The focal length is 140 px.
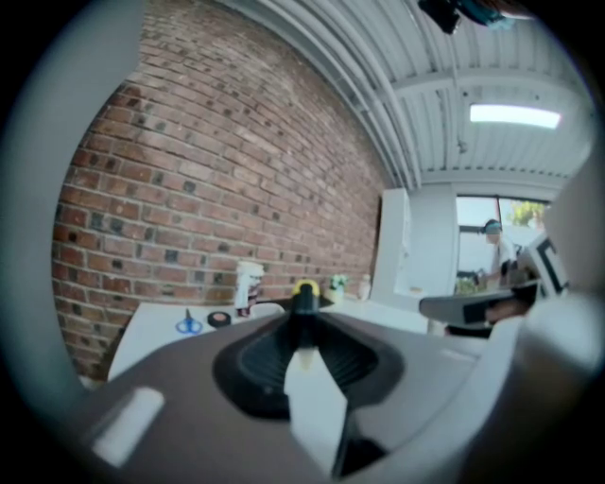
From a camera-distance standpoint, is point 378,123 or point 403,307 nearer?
point 403,307

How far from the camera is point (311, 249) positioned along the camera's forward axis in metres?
0.793

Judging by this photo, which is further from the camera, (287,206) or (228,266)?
(287,206)

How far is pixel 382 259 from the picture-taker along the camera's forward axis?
139.0cm

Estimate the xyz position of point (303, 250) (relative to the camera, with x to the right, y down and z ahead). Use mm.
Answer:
(4, 45, 755)

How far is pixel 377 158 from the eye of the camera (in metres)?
1.543

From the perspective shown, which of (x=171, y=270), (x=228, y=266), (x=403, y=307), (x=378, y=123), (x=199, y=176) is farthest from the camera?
(x=378, y=123)

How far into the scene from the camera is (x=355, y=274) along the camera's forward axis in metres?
1.232

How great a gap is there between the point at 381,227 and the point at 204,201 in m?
1.582

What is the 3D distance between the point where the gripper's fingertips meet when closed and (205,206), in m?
0.489

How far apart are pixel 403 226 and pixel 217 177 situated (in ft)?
5.228

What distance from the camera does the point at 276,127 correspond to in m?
0.567

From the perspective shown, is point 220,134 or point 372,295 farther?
point 372,295

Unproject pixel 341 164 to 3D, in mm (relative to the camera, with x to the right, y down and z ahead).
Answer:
(284, -573, 957)

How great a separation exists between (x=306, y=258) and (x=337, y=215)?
0.396m

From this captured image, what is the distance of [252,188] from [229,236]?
21.2 cm

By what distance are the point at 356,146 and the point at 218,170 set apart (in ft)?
4.036

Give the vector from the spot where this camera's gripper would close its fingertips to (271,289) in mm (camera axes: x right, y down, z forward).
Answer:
(-152, 164, 520)

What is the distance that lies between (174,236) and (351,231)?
1.084m

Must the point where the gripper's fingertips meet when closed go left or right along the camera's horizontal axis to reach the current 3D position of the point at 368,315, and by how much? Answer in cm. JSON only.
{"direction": "right", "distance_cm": 31.3}

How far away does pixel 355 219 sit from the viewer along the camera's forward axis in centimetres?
114.8

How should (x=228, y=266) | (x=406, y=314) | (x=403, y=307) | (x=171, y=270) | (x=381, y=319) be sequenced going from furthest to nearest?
(x=403, y=307)
(x=406, y=314)
(x=381, y=319)
(x=228, y=266)
(x=171, y=270)

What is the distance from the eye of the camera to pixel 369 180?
52.31 inches

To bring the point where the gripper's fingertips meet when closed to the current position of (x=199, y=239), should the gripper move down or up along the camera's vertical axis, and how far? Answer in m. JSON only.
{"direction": "up", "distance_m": 0.063}

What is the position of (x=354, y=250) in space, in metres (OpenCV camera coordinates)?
(0.443, 0.072, 1.176)

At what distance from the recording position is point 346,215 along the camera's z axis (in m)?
1.033

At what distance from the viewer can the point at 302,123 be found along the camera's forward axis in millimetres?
669
